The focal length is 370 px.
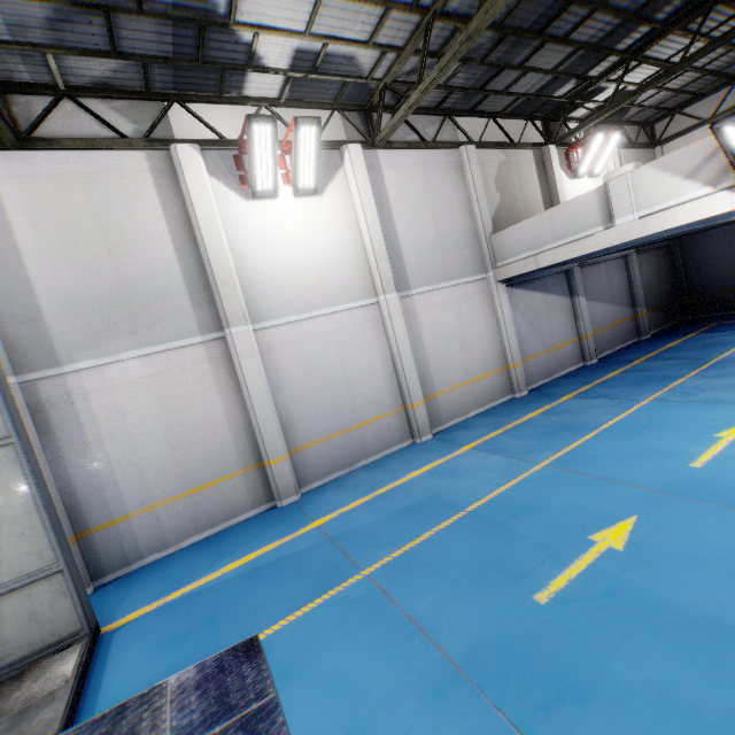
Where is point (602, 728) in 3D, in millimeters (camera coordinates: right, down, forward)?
(1787, 2749, 2797)

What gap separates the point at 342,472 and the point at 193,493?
3.40 meters

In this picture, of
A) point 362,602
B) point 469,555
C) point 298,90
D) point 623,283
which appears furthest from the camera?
point 623,283

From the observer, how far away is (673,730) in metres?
2.68

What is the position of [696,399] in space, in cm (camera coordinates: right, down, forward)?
(739, 71, 826)

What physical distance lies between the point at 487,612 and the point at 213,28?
9926 mm

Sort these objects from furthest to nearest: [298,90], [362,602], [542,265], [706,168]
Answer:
[542,265] > [298,90] > [706,168] > [362,602]

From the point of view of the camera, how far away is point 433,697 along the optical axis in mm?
3342

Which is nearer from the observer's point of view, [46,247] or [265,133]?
[46,247]

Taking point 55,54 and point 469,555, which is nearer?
point 469,555

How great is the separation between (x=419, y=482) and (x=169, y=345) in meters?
5.91

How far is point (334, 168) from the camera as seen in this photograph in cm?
938

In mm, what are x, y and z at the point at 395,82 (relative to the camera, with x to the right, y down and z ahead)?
(702, -7116, 9164)

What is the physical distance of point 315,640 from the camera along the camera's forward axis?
4.33 m

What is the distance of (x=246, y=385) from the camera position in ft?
26.2

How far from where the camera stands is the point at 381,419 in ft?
32.1

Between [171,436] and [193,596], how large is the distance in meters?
3.06

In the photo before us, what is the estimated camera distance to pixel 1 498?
4.88 meters

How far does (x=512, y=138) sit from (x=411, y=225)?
5.69 meters

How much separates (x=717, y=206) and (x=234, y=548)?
11.0 meters

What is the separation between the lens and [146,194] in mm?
7434

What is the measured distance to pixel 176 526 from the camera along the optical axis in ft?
24.7
